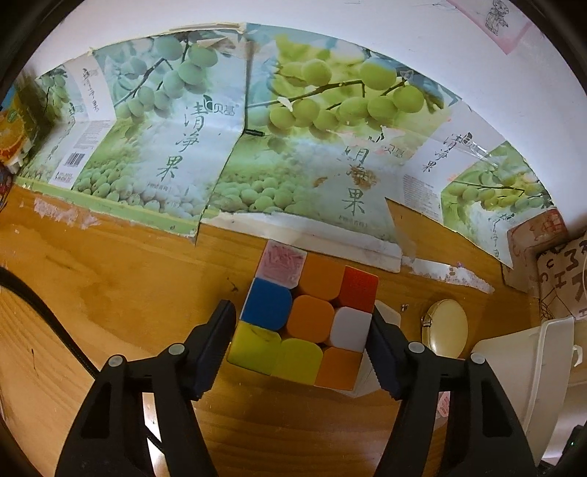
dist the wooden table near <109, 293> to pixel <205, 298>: 7.5 cm.
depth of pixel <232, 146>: 17.4 cm.
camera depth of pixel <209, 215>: 15.0 cm.
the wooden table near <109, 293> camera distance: 11.6 cm.
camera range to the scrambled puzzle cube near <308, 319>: 8.7 cm.
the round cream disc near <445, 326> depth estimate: 14.0 cm.
